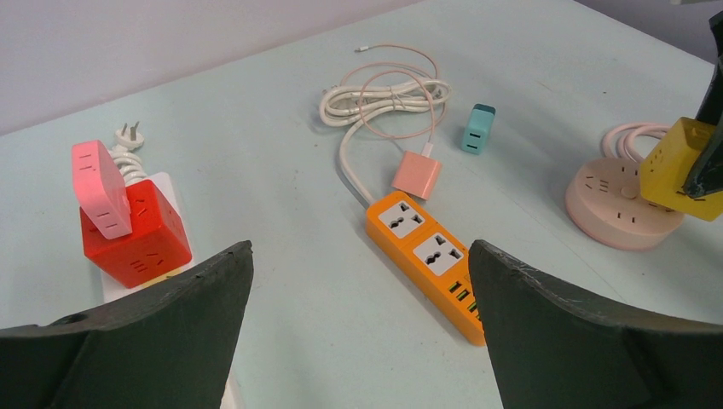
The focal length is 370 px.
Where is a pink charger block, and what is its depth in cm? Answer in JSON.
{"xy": [99, 185], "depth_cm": 24.4}
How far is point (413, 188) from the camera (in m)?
0.384
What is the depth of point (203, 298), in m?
0.104
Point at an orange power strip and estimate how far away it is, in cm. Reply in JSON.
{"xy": [418, 243], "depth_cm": 33.7}
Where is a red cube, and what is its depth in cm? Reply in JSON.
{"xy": [139, 256], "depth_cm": 29.6}
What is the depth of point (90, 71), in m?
0.498
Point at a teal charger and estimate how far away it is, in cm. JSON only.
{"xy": [477, 128], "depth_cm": 41.9}
